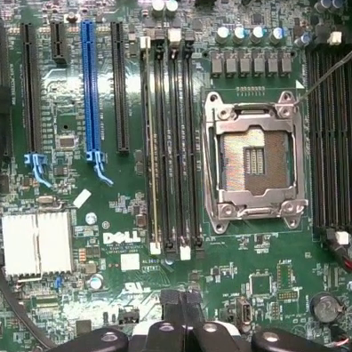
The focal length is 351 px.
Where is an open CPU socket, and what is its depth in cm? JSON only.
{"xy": [253, 156], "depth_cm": 25.9}
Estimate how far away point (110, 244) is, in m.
0.253
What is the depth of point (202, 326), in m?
0.113
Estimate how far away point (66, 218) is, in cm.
24.0
